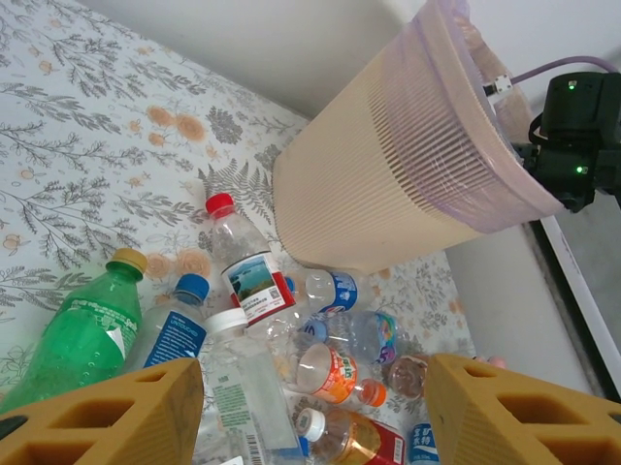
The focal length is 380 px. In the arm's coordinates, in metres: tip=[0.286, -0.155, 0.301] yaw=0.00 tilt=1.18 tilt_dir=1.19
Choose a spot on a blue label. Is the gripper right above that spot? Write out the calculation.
Blue label: at (181, 336)
Where the gripper would land: (50, 450)
Gap right in the image ≈ 0.060 m
Gap up in the image ≈ 0.083 m
Image right, in the arm's axes = (cos(yaw), sin(yaw)) = (cos(0.00), sin(0.00)) = (1.000, 0.000)
Image up, in the arm's axes = (-sin(yaw), cos(yaw)) = (0.000, 1.000)
Move = gap right * image right + gap up * image up = 0.060 * (1.000, 0.000) + 0.083 * (0.000, 1.000) = (0.060, 0.083) m
New position = tip + move = (0.286, -0.155) + (0.060, 0.083) = (0.346, -0.072) m
Distance to move = sqrt(0.060^2 + 0.083^2) = 0.102 m
Lined up (within 0.02 m)? 0.102 >= 0.02, so no
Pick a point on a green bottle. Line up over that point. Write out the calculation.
Green bottle: at (87, 339)
Where the gripper would land: (50, 450)
Gap right in the image ≈ -0.010 m, ignoring height (the point only appears right of the landing spot because of the viewpoint)
Gap up in the image ≈ 0.065 m
Image right, in the arm's axes = (cos(yaw), sin(yaw)) = (cos(0.00), sin(0.00)) = (1.000, 0.000)
Image up, in the arm's axes = (-sin(yaw), cos(yaw)) = (0.000, 1.000)
Move = gap right * image right + gap up * image up = -0.010 * (1.000, 0.000) + 0.065 * (0.000, 1.000) = (-0.010, 0.065) m
New position = tip + move = (0.286, -0.155) + (-0.010, 0.065) = (0.276, -0.090) m
Distance to move = sqrt((-0.010)^2 + 0.065^2) = 0.066 m
Lined up before moving (within 0.02 m)? 0.066 >= 0.02, so no
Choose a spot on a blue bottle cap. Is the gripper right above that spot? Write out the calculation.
Blue bottle cap: at (195, 285)
Where the gripper would land: (50, 450)
Gap right in the image ≈ 0.071 m
Gap up in the image ≈ 0.140 m
Image right, in the arm's axes = (cos(yaw), sin(yaw)) = (cos(0.00), sin(0.00)) = (1.000, 0.000)
Image up, in the arm's axes = (-sin(yaw), cos(yaw)) = (0.000, 1.000)
Move = gap right * image right + gap up * image up = 0.071 * (1.000, 0.000) + 0.140 * (0.000, 1.000) = (0.071, 0.140) m
New position = tip + move = (0.286, -0.155) + (0.071, 0.140) = (0.357, -0.015) m
Distance to move = sqrt(0.071^2 + 0.140^2) = 0.157 m
Lined up (within 0.02 m)? 0.157 >= 0.02, so no
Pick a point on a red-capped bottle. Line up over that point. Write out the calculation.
Red-capped bottle: at (253, 278)
Where the gripper would land: (50, 450)
Gap right in the image ≈ 0.125 m
Gap up in the image ≈ 0.158 m
Image right, in the arm's axes = (cos(yaw), sin(yaw)) = (cos(0.00), sin(0.00)) = (1.000, 0.000)
Image up, in the arm's axes = (-sin(yaw), cos(yaw)) = (0.000, 1.000)
Move = gap right * image right + gap up * image up = 0.125 * (1.000, 0.000) + 0.158 * (0.000, 1.000) = (0.125, 0.158) m
New position = tip + move = (0.286, -0.155) + (0.125, 0.158) = (0.411, 0.003) m
Distance to move = sqrt(0.125^2 + 0.158^2) = 0.201 m
Lined up before moving (within 0.02 m)? 0.201 >= 0.02, so no
